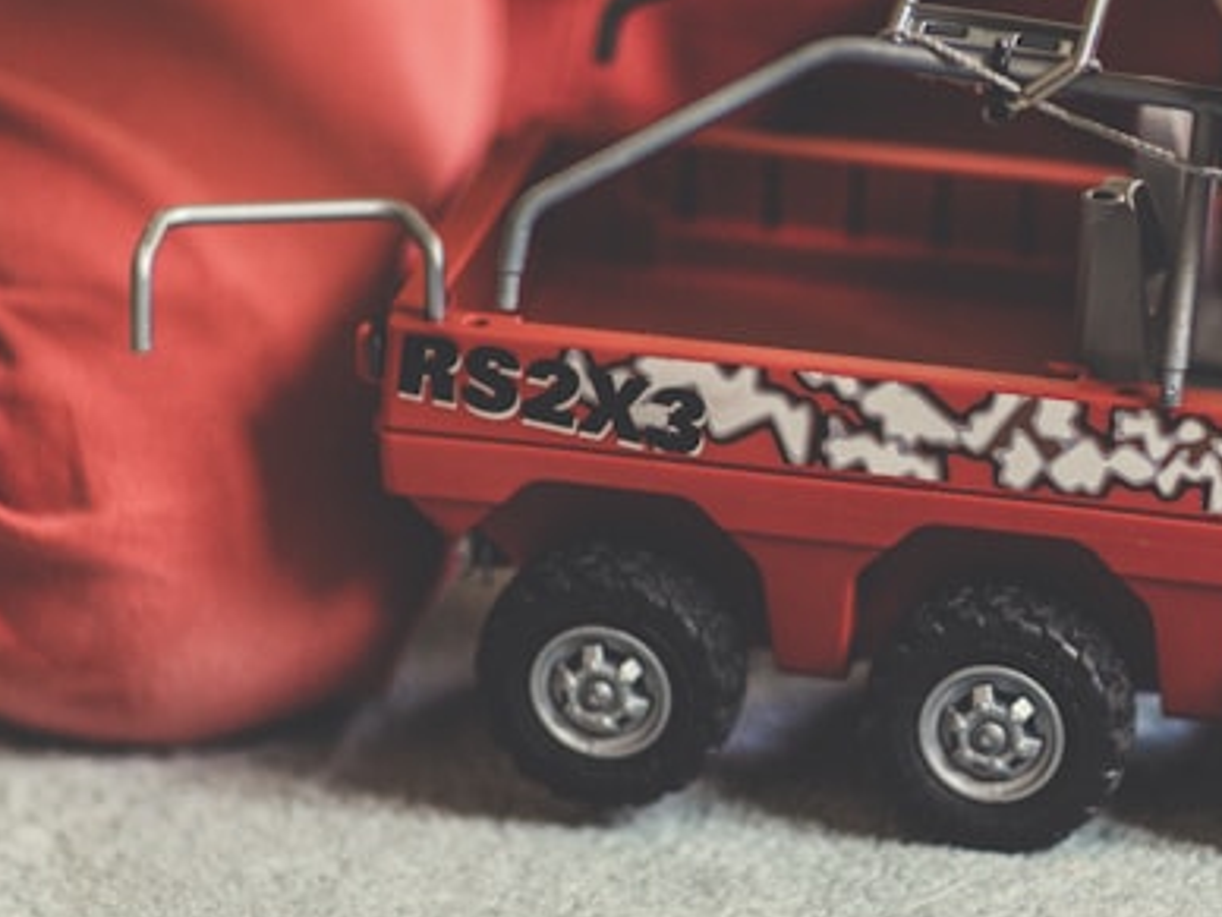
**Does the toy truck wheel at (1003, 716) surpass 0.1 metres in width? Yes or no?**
no

